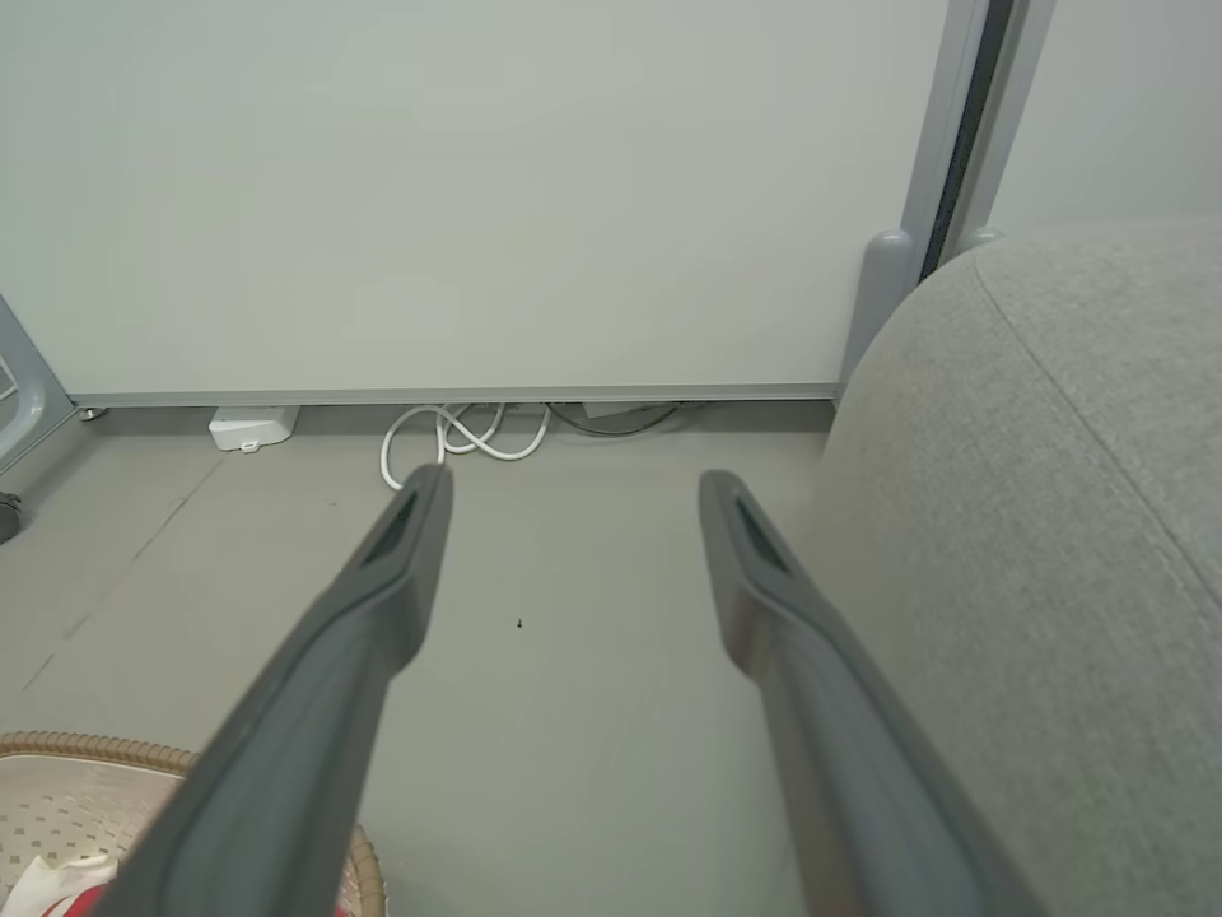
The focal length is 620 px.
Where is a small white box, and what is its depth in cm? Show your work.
Pixel: (251, 428)
Edge pixels: (209, 429), (293, 429)
Size in pixels = 293 - 209 = 84 px
Physical size: about 10.1 cm
Depth = focal length * physical size / size in pixels = 620 * 10.1 / 84 = 74.5 cm
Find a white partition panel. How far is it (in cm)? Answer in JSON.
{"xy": [406, 191], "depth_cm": 56.7}
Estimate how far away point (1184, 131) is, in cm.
47.2
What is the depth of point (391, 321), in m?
0.66
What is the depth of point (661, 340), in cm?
64.3
